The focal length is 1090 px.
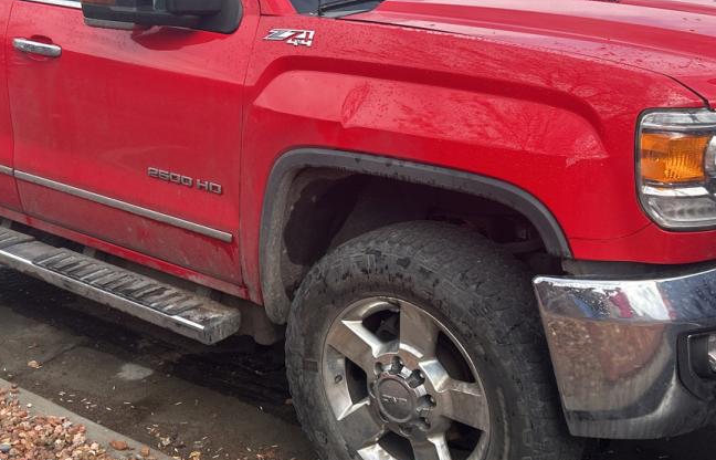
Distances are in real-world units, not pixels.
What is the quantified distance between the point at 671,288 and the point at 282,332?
5.69 ft

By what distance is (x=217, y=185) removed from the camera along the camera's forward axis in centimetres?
360

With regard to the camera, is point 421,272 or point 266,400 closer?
point 421,272

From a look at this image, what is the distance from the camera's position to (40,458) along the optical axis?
3.59 m

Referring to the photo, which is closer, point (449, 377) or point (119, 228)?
point (449, 377)

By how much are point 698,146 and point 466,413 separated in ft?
3.21

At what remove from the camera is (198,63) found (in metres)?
3.54

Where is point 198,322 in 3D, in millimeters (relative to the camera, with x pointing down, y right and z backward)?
(314, -546, -3708)

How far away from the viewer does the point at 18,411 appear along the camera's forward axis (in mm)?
3913

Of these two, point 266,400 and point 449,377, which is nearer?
point 449,377

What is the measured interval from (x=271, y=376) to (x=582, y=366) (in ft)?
6.51

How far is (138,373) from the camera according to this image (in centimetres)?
456

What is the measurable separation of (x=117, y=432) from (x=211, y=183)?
1.05 metres

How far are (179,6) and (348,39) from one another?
23.8 inches

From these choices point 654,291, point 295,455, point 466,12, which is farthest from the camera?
point 295,455

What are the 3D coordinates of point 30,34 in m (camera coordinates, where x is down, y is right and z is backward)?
(-0.75, -1.26, -4.06)

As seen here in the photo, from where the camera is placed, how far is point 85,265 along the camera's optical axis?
421 centimetres

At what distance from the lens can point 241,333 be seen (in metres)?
4.32

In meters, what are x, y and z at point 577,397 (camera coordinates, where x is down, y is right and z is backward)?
(0.43, 0.56, -2.87)

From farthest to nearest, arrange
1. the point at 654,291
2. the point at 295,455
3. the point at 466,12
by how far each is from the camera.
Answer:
the point at 295,455 > the point at 466,12 > the point at 654,291

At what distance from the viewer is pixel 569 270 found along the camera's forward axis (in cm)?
286

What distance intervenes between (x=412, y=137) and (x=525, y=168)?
34 centimetres

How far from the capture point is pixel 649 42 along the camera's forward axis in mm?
2917
